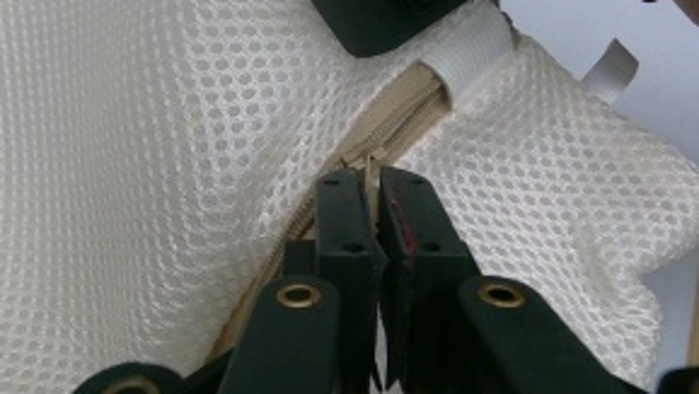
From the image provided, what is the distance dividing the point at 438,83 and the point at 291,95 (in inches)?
1.74

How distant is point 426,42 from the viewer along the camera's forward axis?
0.152 meters

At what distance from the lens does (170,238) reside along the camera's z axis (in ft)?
0.477

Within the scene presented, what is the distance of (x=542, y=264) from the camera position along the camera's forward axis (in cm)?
15.6

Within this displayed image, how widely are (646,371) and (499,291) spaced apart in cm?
9.7

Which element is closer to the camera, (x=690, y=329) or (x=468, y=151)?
(x=468, y=151)

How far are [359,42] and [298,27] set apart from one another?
0.018 metres

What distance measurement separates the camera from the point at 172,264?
145 millimetres

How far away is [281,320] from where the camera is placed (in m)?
0.065

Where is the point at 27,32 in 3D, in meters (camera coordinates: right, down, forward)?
(-0.115, -0.059, 0.177)

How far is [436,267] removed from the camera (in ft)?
0.253

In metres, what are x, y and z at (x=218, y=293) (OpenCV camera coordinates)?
(-0.034, 0.025, 0.135)

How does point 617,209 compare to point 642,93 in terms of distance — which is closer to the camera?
point 617,209

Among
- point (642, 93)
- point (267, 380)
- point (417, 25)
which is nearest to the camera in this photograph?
point (267, 380)

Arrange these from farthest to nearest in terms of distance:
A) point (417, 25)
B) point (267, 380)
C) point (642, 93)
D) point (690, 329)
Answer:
point (642, 93), point (690, 329), point (417, 25), point (267, 380)

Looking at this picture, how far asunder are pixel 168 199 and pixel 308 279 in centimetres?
8.6

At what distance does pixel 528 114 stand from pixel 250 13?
89 mm

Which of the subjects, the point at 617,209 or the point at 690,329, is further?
the point at 690,329

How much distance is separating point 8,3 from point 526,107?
0.182 meters

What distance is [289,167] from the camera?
0.143 metres

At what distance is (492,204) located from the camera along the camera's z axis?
158mm

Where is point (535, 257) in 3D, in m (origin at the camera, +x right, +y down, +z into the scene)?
(0.054, 0.017, 0.156)

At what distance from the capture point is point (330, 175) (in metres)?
0.117
